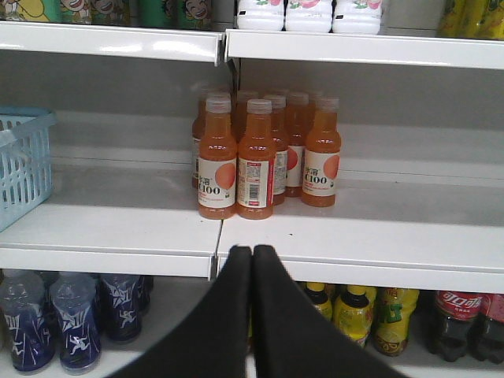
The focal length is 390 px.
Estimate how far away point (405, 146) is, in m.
0.84
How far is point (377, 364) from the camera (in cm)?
6.3
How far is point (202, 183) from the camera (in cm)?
63.9
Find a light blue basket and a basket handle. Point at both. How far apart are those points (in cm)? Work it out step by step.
Light blue basket: at (25, 159), depth ~ 60.9 cm
Basket handle: at (16, 134), depth ~ 56.2 cm
Difference in the image plane ~ 3.7 cm
Depth difference = 60.9 - 56.2 = 4.7 cm
Total distance = sqrt(difference in the image plane**2 + depth difference**2) = sqrt(3.7**2 + 4.7**2) = 6.0 cm
